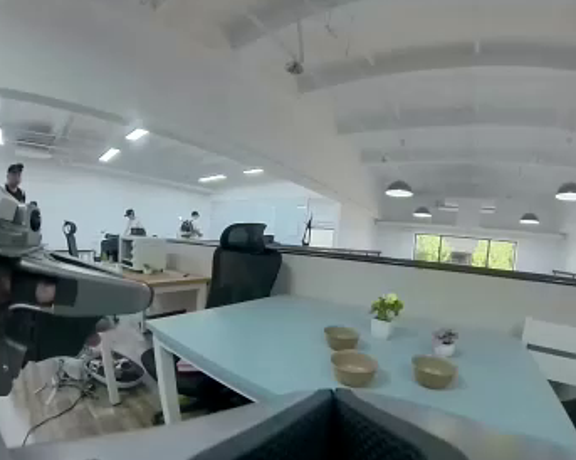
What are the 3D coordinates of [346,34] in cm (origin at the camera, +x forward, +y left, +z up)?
(271.0, -60.6, 241.8)

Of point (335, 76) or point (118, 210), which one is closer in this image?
point (335, 76)

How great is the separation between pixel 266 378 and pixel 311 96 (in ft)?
15.582

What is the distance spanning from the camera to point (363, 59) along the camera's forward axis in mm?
3316

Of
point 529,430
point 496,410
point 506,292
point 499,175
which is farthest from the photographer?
point 499,175

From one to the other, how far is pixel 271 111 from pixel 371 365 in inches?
168.14

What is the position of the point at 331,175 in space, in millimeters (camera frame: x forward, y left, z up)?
(5391, -911, 1187)

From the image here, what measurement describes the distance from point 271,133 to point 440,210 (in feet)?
13.749

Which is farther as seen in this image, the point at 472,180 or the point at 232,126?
the point at 472,180

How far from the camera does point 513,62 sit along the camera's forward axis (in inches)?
86.38

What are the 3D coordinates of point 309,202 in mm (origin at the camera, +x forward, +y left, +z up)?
(5968, -500, 657)

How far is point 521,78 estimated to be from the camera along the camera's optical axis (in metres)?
2.387

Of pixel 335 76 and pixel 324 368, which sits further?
pixel 335 76

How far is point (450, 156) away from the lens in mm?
4487

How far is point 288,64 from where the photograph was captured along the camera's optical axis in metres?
2.560

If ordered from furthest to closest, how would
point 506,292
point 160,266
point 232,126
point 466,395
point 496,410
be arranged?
point 232,126
point 160,266
point 506,292
point 466,395
point 496,410

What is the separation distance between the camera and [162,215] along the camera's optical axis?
227.22 inches

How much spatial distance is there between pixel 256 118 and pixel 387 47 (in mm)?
2157

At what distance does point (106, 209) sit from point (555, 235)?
953.6 centimetres

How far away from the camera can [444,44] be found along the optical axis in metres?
2.610

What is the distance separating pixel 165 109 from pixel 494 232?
6418mm

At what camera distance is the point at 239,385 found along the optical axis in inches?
20.03

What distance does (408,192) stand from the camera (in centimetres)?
439.5
